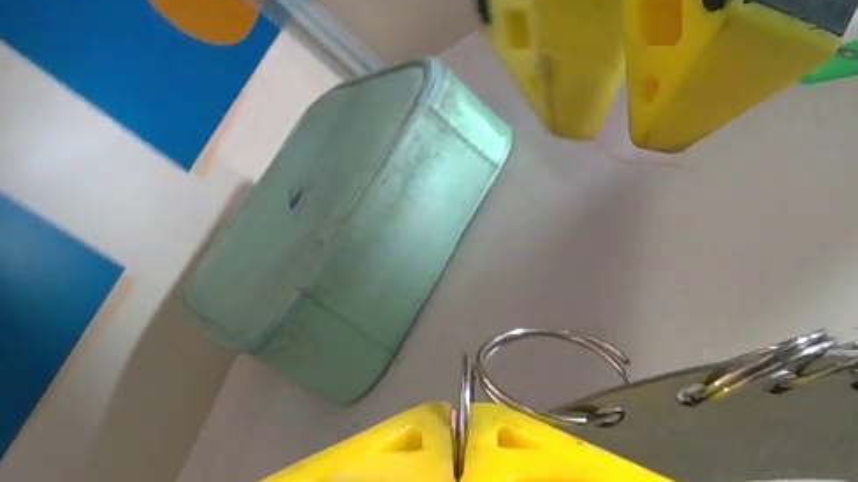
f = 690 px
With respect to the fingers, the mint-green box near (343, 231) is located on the left.
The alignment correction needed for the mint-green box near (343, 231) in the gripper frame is 7.5 cm left and 15.2 cm down.
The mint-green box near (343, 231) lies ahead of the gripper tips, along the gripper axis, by 32.7 cm.
